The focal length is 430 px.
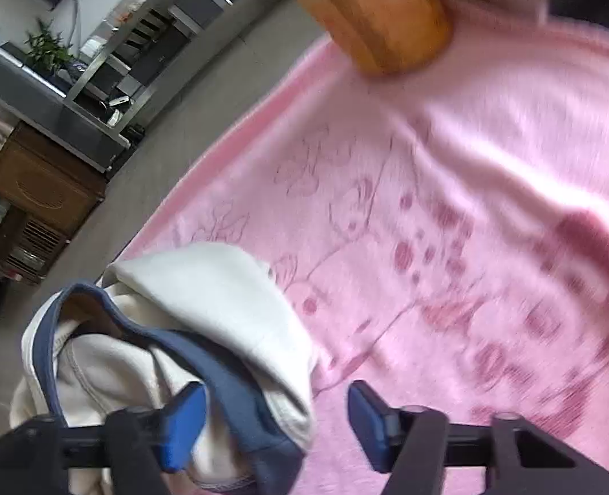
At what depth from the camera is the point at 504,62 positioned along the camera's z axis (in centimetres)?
22.9

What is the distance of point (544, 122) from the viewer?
19.1 cm

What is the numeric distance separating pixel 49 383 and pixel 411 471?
0.179 meters

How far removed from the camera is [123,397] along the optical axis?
186mm

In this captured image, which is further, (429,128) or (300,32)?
(300,32)

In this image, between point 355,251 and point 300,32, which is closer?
point 355,251

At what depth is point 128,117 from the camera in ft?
6.489

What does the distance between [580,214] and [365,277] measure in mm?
110

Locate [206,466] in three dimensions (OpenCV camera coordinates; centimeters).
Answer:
(-3.9, 8.7, 15.1)

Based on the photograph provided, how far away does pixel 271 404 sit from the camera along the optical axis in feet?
0.487

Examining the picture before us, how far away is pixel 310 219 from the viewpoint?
26.5 cm

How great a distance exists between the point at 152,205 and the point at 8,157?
958mm

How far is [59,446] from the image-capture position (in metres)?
0.068

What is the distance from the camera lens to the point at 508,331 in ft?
0.509

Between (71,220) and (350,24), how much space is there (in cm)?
219.1

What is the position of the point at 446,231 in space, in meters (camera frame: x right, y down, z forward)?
(0.069, -0.009, 0.200)

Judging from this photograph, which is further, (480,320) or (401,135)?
(401,135)
